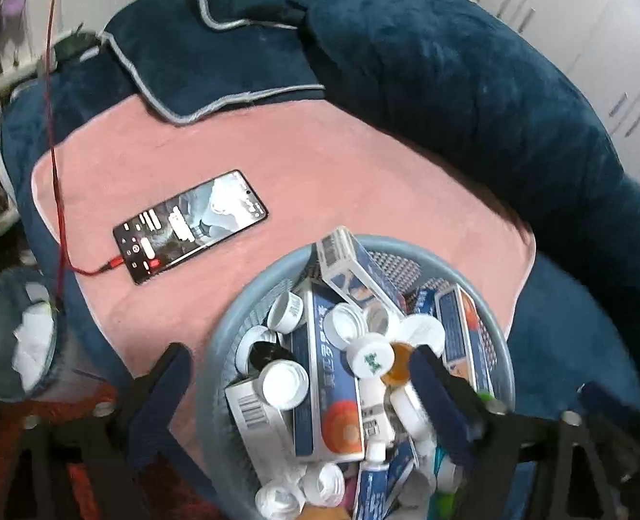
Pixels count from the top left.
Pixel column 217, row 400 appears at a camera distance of 15.6 cm.
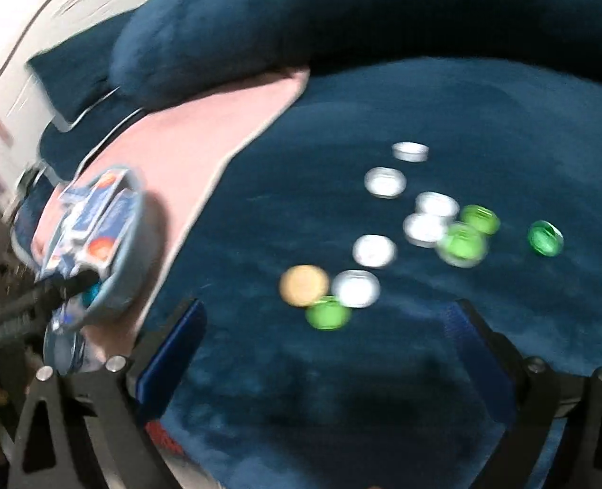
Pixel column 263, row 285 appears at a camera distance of 26.6 cm.
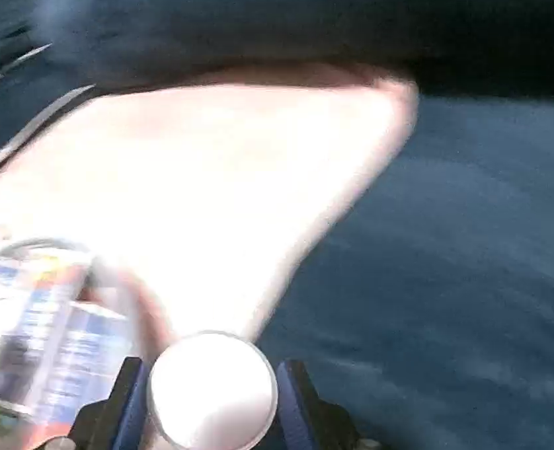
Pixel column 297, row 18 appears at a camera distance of 38.0 cm.
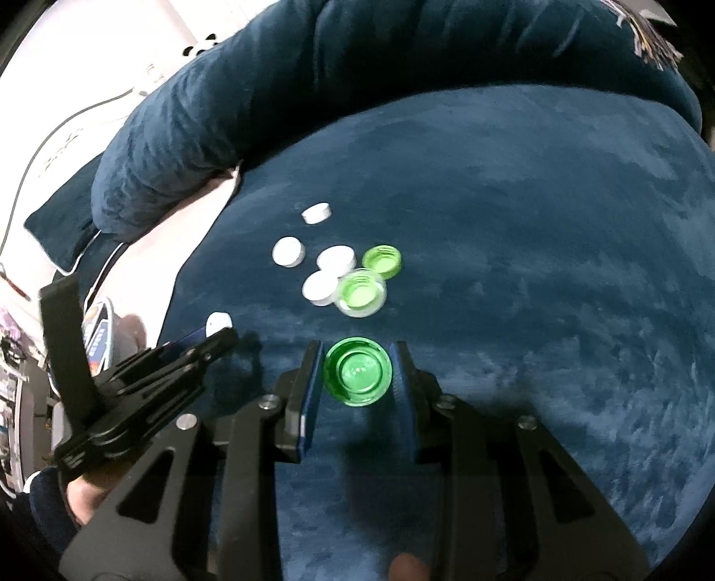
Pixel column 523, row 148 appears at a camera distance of 22.8 cm.
